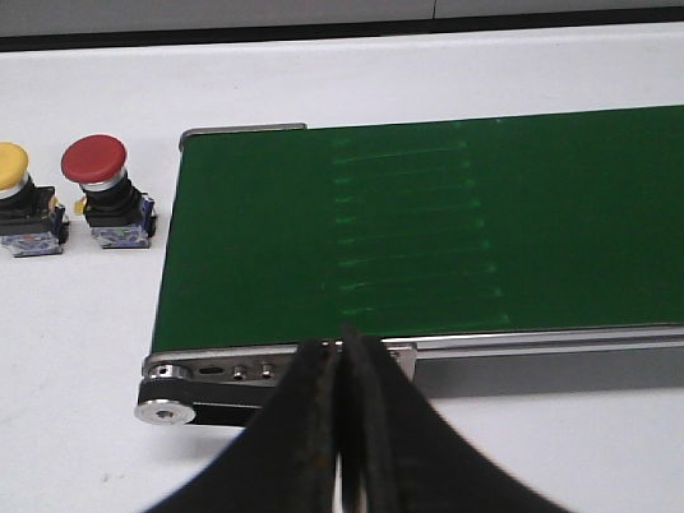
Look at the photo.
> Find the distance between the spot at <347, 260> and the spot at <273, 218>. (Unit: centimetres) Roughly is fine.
5 cm
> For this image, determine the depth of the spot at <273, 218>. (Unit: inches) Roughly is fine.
14 in
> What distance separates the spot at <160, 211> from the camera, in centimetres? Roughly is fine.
45 cm
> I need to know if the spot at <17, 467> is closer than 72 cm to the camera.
Yep
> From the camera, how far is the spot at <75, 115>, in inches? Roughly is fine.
20 in
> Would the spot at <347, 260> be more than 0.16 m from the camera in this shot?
Yep
